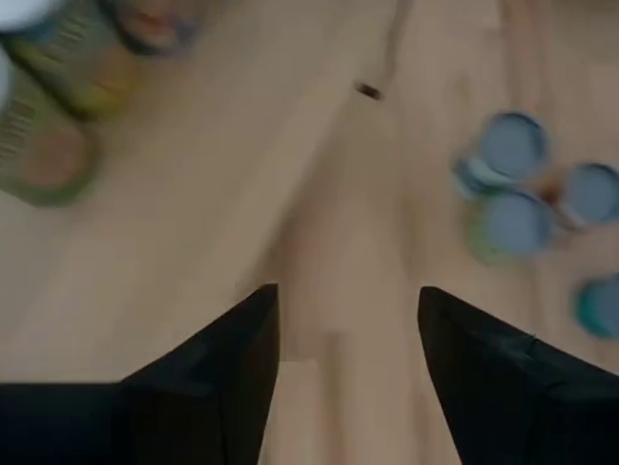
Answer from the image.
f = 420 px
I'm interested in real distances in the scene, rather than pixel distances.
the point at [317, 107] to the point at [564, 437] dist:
280 millimeters
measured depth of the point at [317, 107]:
306 millimeters
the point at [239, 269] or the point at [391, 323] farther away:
the point at [391, 323]
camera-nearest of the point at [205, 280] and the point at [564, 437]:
the point at [564, 437]
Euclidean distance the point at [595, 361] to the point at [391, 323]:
207 millimeters
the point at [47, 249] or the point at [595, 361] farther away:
the point at [595, 361]
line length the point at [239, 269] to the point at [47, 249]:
131 millimeters
